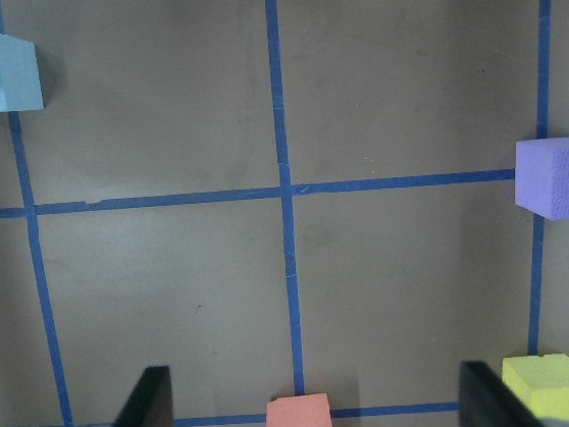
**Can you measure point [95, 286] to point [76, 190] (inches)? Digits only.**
3.8

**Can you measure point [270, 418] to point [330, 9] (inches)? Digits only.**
15.0

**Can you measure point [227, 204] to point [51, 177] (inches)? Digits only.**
6.6

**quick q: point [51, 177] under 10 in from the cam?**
No.

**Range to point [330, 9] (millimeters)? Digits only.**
409

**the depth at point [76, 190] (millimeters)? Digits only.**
444

